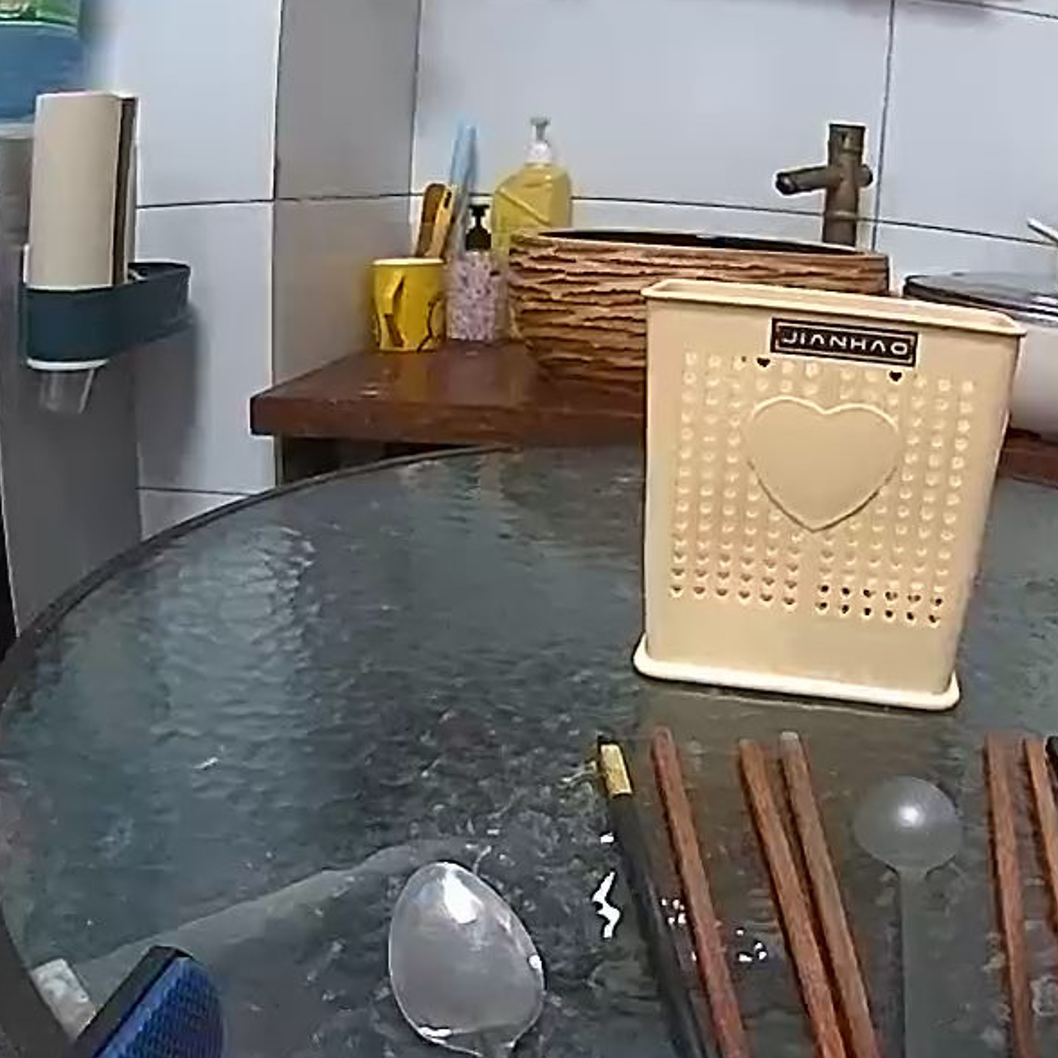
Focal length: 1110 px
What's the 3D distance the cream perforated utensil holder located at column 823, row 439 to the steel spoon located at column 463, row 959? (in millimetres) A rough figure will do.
~236 mm

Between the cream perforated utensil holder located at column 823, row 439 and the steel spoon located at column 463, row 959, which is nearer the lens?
the steel spoon

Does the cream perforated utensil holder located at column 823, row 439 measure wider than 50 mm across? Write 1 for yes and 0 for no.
1

